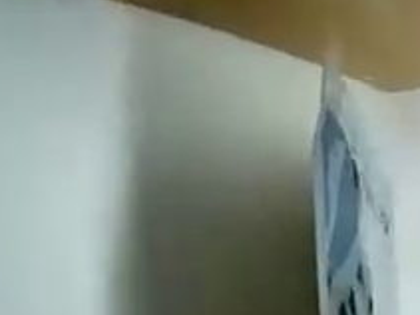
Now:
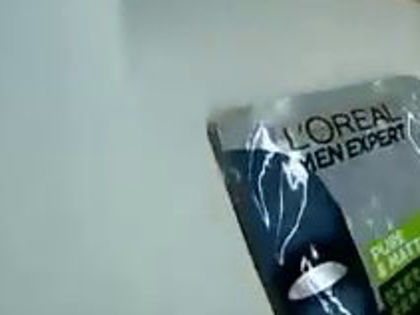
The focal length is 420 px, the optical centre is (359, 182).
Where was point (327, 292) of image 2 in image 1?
out of view
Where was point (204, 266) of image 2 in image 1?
out of view
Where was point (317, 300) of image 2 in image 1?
out of view
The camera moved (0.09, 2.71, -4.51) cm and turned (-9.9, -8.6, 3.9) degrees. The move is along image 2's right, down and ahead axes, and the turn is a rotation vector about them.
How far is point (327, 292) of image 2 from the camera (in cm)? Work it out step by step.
Match in image 1: out of view, so can't triangulate
Depth by eye: about 15.5 cm
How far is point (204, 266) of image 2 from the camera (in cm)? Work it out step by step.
Match in image 1: out of view, so can't triangulate
Depth by eye: about 12.6 cm
